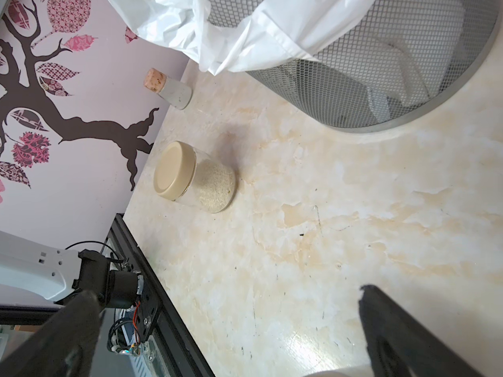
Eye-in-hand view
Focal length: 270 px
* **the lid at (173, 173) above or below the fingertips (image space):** above
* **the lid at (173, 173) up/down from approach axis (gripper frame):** down by 10.8 cm
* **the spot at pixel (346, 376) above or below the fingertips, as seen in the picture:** below
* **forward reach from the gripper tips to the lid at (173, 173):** 26.7 cm
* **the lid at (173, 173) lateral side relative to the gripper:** left
